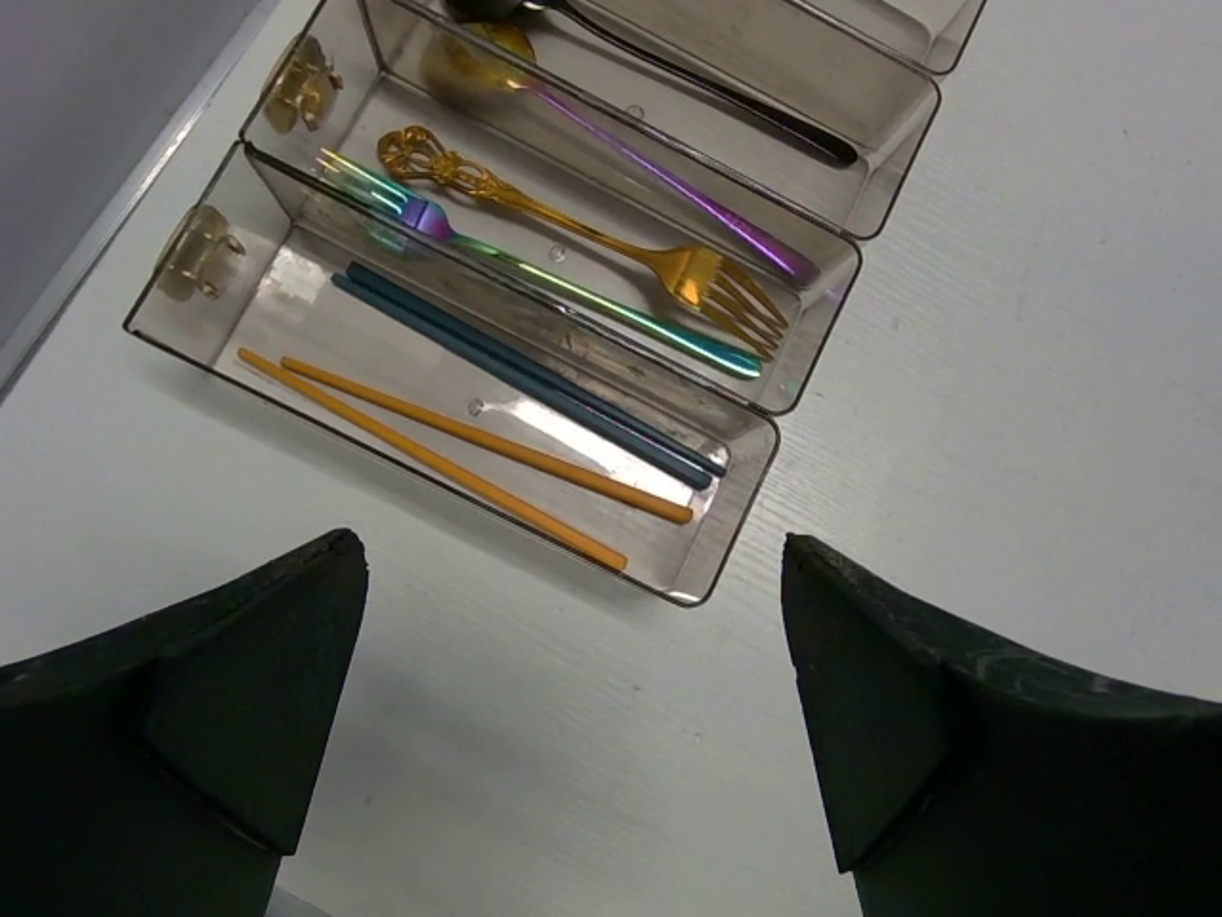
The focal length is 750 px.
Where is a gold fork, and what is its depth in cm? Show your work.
Position in the image: (707, 281)
Edge pixels: (387, 134), (785, 327)
Size in the image = √((785 − 387)² + (327 − 134)²) = 442 px
Actual size ≈ 20.0 cm
Distance from the camera = focal length × actual size ÷ size in the image = 750 × 20.0 ÷ 442 = 33.9 cm
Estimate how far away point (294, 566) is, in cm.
12.0
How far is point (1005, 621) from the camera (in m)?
0.343
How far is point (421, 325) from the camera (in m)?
0.327
